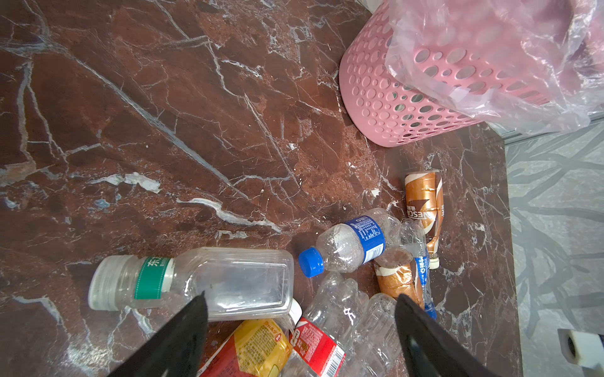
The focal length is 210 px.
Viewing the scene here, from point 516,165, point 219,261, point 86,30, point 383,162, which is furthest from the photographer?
point 516,165

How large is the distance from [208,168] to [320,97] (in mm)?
211

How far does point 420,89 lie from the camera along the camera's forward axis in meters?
0.245

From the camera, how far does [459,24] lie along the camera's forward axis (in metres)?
0.192

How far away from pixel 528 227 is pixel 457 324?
0.453 meters

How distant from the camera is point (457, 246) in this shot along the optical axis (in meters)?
0.474

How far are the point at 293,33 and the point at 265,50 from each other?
0.068 m

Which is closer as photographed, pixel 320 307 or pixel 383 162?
pixel 320 307

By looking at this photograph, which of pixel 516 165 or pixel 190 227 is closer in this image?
pixel 190 227

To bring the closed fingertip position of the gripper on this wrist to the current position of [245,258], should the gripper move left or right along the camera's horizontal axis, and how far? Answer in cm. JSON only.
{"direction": "left", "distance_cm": 5.1}

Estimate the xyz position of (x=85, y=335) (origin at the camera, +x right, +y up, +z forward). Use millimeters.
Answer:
(-185, -118, 181)

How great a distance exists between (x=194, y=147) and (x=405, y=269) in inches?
12.20

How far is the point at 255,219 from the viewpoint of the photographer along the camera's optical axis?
26.6cm

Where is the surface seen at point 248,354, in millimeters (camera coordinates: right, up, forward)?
(-47, -141, 191)

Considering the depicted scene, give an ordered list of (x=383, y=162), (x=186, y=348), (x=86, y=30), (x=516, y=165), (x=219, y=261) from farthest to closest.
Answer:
(x=516, y=165)
(x=383, y=162)
(x=86, y=30)
(x=219, y=261)
(x=186, y=348)

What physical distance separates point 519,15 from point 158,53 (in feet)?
1.117

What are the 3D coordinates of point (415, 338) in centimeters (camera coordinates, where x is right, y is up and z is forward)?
(4.3, -5.2, 7.8)

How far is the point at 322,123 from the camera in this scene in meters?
0.343

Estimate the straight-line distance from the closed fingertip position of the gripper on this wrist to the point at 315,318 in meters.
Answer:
0.173

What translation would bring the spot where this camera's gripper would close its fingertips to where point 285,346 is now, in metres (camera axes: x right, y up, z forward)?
(-0.015, -0.095, 0.114)

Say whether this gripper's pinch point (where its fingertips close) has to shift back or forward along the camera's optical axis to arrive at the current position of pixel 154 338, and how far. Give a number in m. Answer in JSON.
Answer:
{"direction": "back", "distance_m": 0.025}

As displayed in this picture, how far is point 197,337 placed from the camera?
86mm

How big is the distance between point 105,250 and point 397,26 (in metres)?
0.361

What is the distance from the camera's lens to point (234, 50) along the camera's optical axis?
29.0 cm

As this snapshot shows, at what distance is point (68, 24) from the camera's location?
0.685 feet

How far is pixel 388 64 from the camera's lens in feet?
0.814
